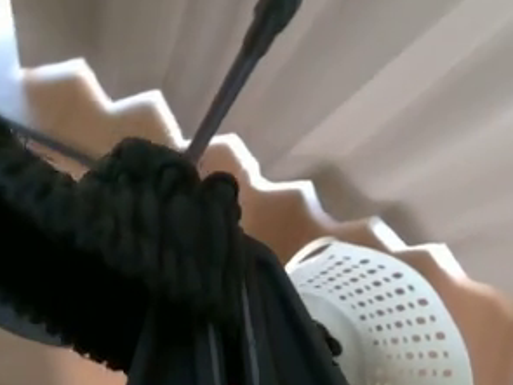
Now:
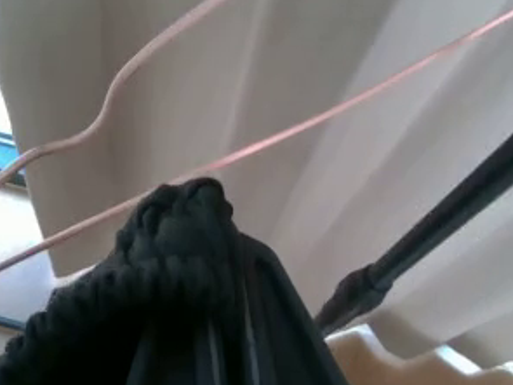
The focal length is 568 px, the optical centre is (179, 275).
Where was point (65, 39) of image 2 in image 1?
out of view
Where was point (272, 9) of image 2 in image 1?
out of view
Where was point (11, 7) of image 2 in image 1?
out of view
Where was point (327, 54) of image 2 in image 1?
out of view
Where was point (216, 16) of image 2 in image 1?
out of view
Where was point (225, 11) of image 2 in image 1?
out of view
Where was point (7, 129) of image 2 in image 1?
out of view
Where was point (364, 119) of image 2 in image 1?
out of view
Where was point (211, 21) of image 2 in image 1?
out of view
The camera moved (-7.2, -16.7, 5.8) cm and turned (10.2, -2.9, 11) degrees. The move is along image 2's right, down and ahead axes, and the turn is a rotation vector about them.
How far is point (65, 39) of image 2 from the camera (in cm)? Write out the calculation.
In image 1: out of view, so can't triangulate
Estimated depth ≈ 67.6 cm
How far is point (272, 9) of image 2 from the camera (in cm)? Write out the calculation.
In image 1: out of view, so can't triangulate
Estimated depth ≈ 56.7 cm
